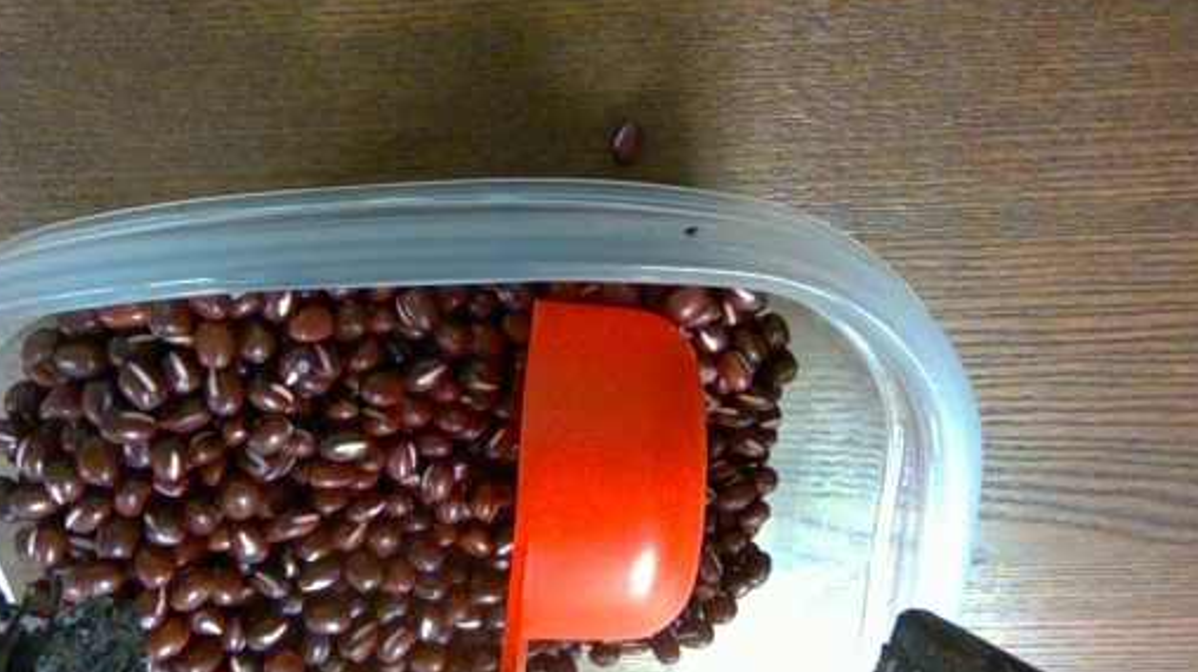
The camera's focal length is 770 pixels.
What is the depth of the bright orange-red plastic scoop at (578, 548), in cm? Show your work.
Actual span ~ 2.9 cm
Edges: (513, 542), (699, 560)
Span in pixels = sqrt((699 - 513)**2 + (560 - 542)**2) = 187 px
Distance = focal length * actual span / span in pixels = 770 * 2.9 / 187 = 11.9 cm
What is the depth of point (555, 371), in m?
0.118
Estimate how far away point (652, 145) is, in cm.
16.1
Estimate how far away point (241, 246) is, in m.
0.096
